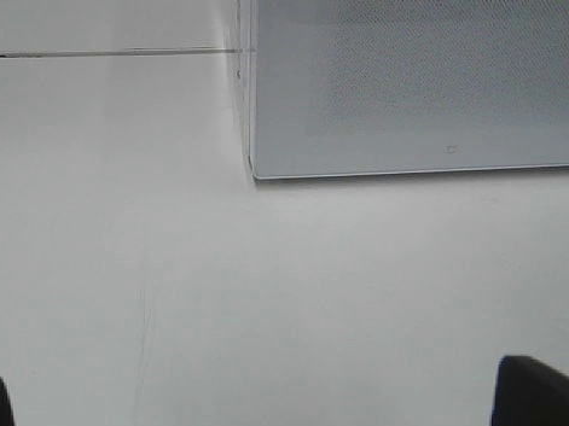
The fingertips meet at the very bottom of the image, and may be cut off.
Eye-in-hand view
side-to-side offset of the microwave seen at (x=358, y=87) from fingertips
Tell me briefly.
From here, 0.087 m to the right.

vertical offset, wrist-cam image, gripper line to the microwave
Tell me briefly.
Looks like 0.034 m up.

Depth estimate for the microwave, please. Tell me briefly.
0.482 m.

